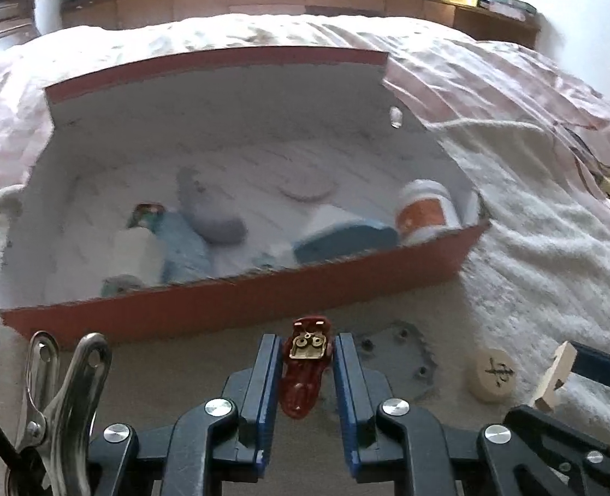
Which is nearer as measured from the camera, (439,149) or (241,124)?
(439,149)

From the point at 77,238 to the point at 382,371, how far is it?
0.719 ft

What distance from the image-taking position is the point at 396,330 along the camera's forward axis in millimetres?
177

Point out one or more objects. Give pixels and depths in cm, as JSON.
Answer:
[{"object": "box", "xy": [232, 300], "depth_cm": 15.1}]

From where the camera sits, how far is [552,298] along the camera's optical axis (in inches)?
8.09

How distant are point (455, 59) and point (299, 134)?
435 millimetres

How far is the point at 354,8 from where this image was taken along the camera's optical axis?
1.97 m

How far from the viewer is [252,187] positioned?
24.5cm

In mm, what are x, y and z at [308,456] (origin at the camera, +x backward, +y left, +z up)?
(-136, -1, -98)

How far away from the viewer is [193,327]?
163 mm

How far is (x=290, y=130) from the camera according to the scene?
11.03 inches

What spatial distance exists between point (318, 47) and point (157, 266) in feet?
0.63

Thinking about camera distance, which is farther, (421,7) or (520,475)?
(421,7)

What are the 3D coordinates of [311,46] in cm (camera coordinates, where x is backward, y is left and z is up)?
(-22.2, -0.4, 15.2)

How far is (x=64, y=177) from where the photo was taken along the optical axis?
21.6 centimetres

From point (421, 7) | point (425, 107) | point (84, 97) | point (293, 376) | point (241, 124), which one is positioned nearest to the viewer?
point (293, 376)

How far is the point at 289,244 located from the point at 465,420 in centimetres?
15.0

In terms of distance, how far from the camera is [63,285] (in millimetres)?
177
